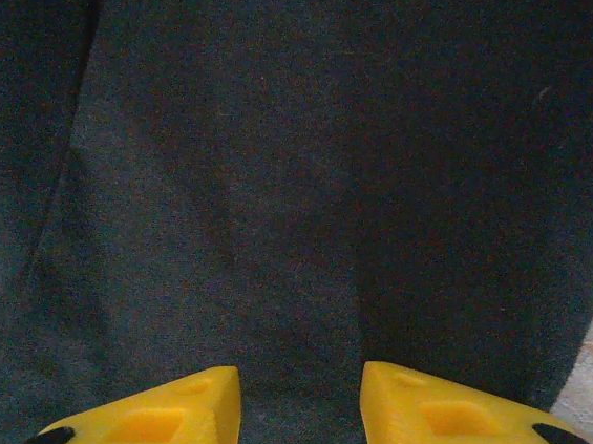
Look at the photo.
Input: From this vantage point, how far off is the spot at pixel (x=18, y=431)? Measure in centimeters.
Output: 16.0 centimeters
Input: Which one is more distant from the lens: the spot at pixel (x=149, y=379) or the spot at pixel (x=523, y=365)?
Output: the spot at pixel (x=149, y=379)
Input: Depth estimate for the spot at pixel (x=179, y=349), please. Measure in centimeters.
Output: 13.3 centimeters
Input: hey which is further back, the spot at pixel (x=398, y=414) or the spot at pixel (x=58, y=395)
Output: the spot at pixel (x=58, y=395)
Input: Along the viewing direction, how far away is the spot at pixel (x=484, y=388)? Measure in centimeters.
Output: 8.9 centimeters
Input: Quick check: how far is the spot at pixel (x=18, y=431) from the spot at pixel (x=58, y=395)? Measure in centimeters.
Output: 2.7 centimeters
